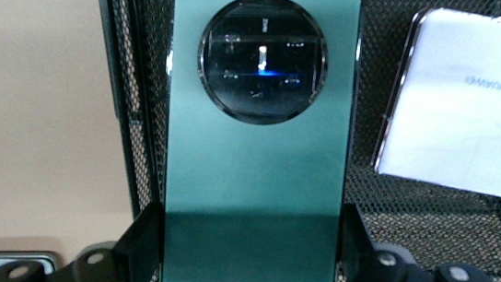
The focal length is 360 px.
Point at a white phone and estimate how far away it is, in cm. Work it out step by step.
Location: (469, 114)
Endpoints: (455, 188), (496, 18)
Span in the image = √((496 - 455)² + (188 - 18)²) = 175 px
Real span ≈ 8.5 cm
Distance = focal length · real span / span in the image = 360 · 8.5 / 175 = 17.5 cm
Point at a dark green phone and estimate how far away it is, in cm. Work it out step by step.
Location: (258, 170)
Endpoints: (167, 142), (345, 154)
Span in the image = √((345 - 167)² + (154 - 142)²) = 178 px
Real span ≈ 6.8 cm
Distance = focal length · real span / span in the image = 360 · 6.8 / 178 = 13.8 cm
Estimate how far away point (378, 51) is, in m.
0.207
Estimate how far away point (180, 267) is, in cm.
14.1
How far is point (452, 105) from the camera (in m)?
0.166
